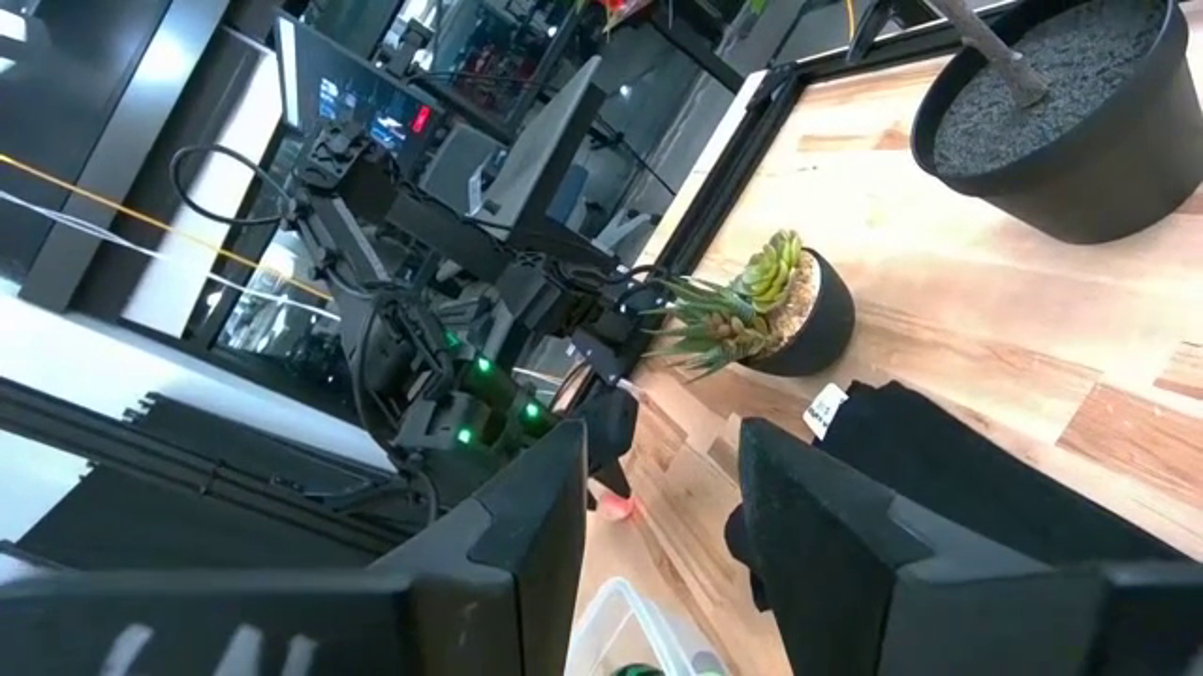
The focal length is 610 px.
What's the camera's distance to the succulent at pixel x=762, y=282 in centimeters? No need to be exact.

46 centimetres

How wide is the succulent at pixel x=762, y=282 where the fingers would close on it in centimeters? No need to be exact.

6 centimetres

